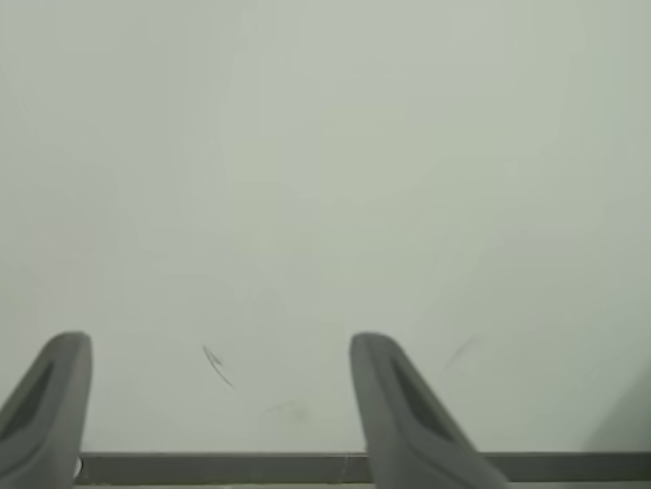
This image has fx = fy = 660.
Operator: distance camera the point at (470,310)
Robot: Depth: 0.702 m.
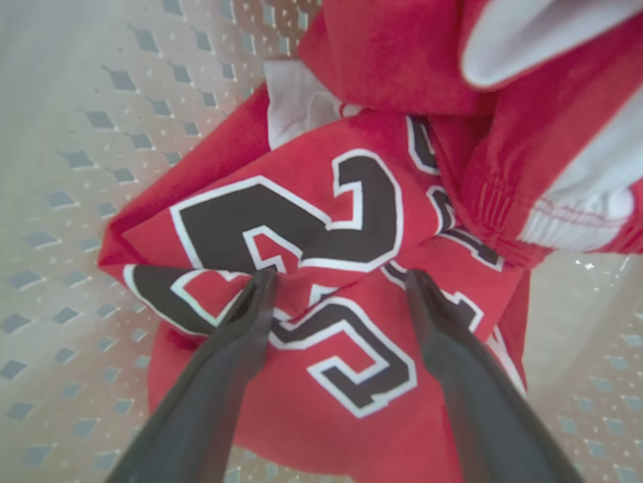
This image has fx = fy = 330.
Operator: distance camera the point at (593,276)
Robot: Depth: 0.165 m.
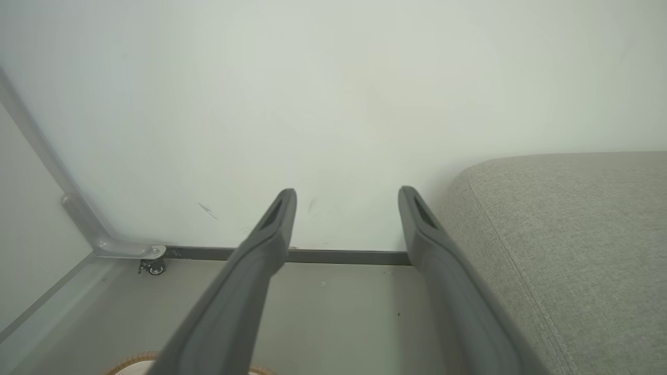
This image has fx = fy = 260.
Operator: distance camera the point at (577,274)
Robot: Depth: 0.209 m.
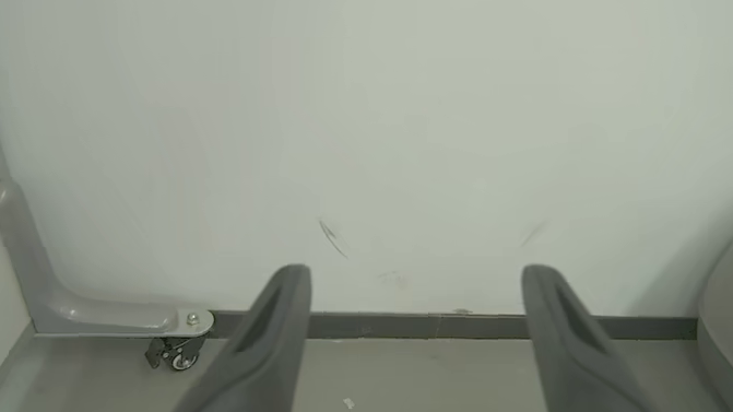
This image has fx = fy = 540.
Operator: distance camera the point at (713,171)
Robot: Depth: 0.629 m.
